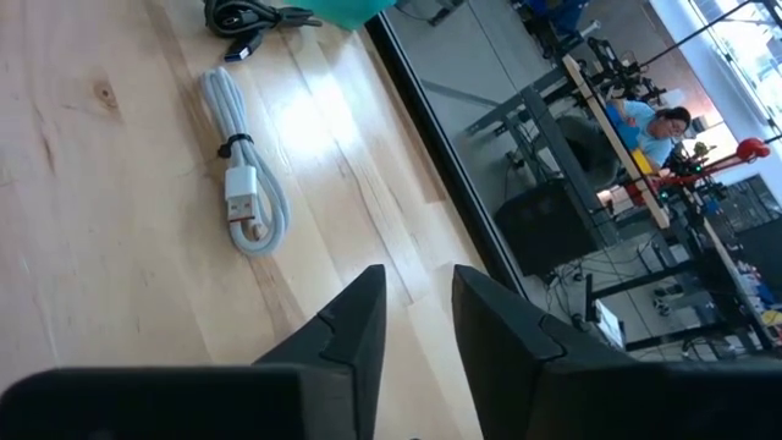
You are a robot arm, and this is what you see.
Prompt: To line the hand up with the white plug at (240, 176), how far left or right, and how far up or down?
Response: 8.2 cm to the left; 0.7 cm up

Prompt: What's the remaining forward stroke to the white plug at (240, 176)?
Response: About 9.0 cm

